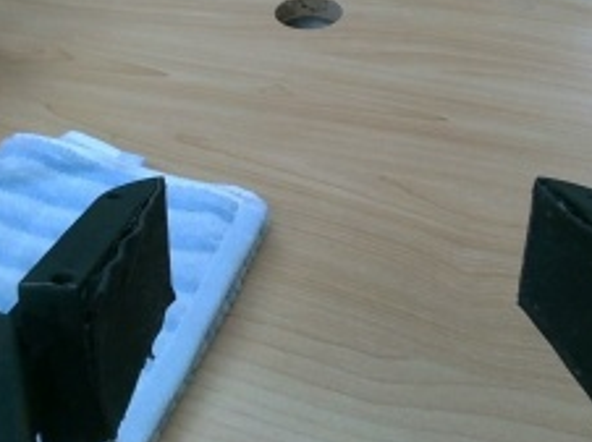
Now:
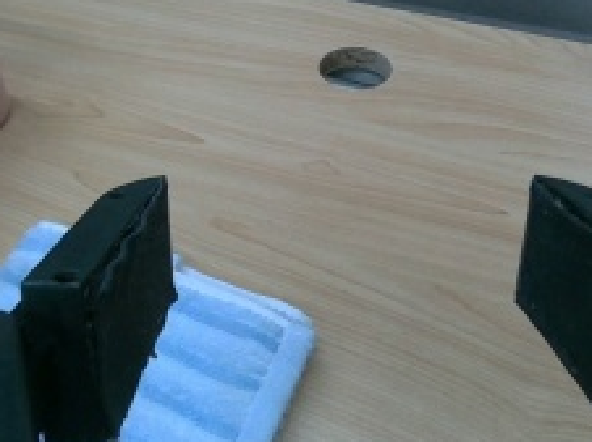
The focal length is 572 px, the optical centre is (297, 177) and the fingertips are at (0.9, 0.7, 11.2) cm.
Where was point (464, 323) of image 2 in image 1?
[406, 203]
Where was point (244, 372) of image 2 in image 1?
[203, 238]
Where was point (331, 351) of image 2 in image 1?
[284, 231]
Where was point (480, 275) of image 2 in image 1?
[422, 167]
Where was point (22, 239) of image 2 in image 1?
out of view
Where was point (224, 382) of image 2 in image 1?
[186, 249]
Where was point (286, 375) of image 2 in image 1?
[241, 240]
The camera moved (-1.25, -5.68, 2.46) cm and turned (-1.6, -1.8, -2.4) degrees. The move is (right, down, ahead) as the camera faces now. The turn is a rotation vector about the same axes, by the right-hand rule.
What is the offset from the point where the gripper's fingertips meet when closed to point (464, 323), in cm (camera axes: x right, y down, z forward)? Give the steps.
Same point in image 1: (406, 203)
Lens distortion: small
Corrected for the turn = (406, 203) rotated by (1.6, 1.8, 2.4) degrees = (424, 192)
Disparity in y = 192 - 323 = -131 px
Pixels from centre = 192 - 177 = 15 px
Depth = (focal length * move down - pixels from centre * move ahead) / disparity = (572 * (-5.68) - 15 * 2.46) / (-131) = (-3248.96 - 36.9) / (-131) = -3285.86 / (-131) = 25.1 cm
Right of the camera = (x - centre x) * depth / focal length = (464 - 297) * 25.1 / 572 = 7.3 cm
Down from the camera = (y - centre y) * depth / focal length = (323 - 177) * 25.1 / 572 = 6.4 cm
Offset = (right, down, depth) - fingertips = (7.3, 6.4, 25.1) - (0.9, 0.7, 11.2) = (6.4, 5.7, 13.9) cm
Is that point where the fingertips would close? no
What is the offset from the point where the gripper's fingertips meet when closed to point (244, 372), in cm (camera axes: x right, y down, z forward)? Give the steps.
Same point in image 1: (203, 238)
Lens distortion: small
Corrected for the turn = (203, 238) rotated by (1.6, 1.8, 2.4) degrees = (219, 218)
Disparity in y = 218 - 372 = -154 px
Pixels from centre = 218 - 177 = 41 px
Depth = (focal length * move down - pixels from centre * move ahead) / disparity = (572 * (-5.68) - 41 * 2.46) / (-154) = (-3248.96 - 100.86) / (-154) = -3349.82 / (-154) = 21.8 cm
Right of the camera = (x - centre x) * depth / focal length = (244 - 297) * 21.8 / 572 = -2.0 cm
Down from the camera = (y - centre y) * depth / focal length = (372 - 177) * 21.8 / 572 = 7.4 cm
Offset = (right, down, depth) - fingertips = (-2.0, 7.4, 21.8) - (0.9, 0.7, 11.2) = (-2.9, 6.7, 10.6) cm
Is that point where the fingertips would close? no
